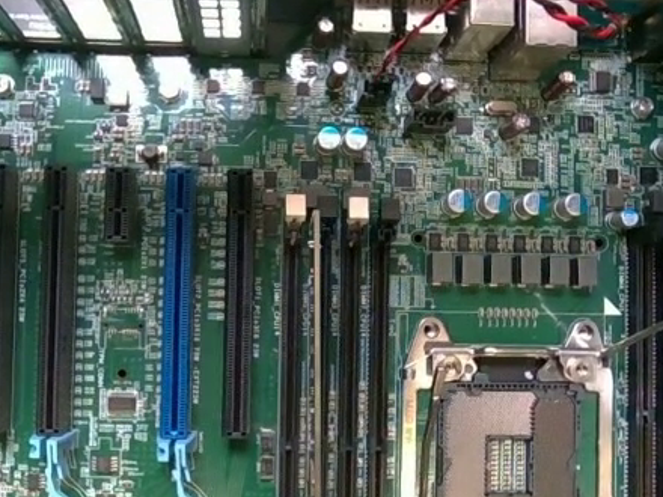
Give the pixel coordinates of an open CPU socket. If something is missing from the image, reply 'null'. Answer: column 513, row 455
